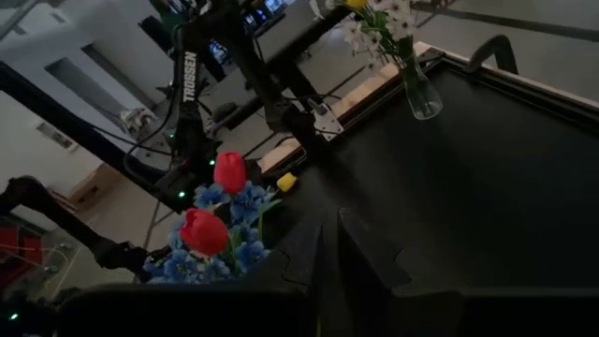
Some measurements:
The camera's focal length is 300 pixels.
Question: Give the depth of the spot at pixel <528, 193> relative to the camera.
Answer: Roughly 0.415 m.

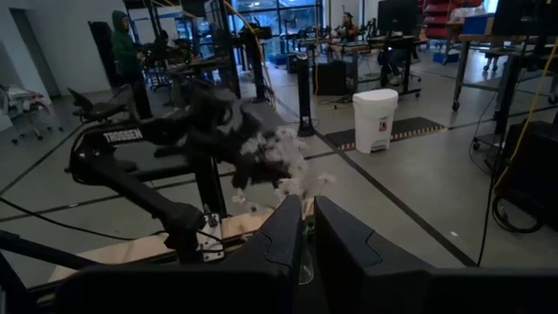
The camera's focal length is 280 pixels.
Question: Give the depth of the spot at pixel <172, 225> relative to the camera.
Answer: Roughly 0.624 m.

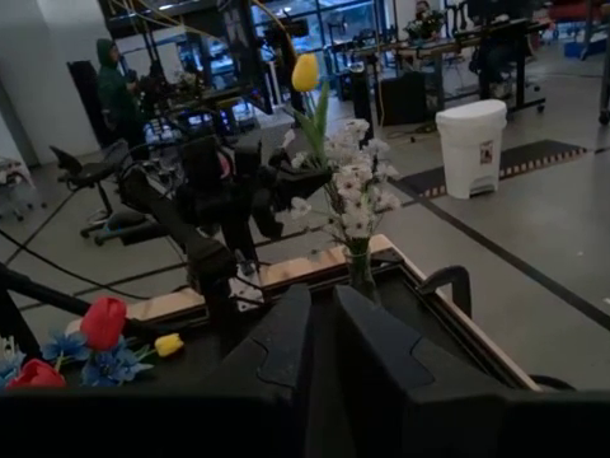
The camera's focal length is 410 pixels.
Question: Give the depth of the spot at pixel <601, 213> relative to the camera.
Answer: Roughly 2.506 m.

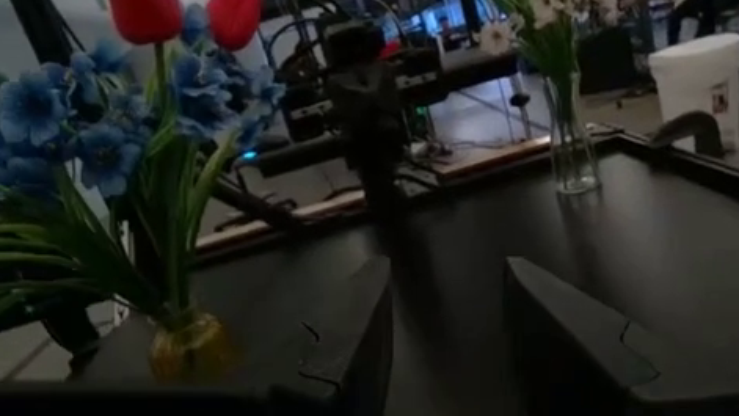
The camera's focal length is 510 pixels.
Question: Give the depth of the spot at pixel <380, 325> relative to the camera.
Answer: Roughly 0.090 m.

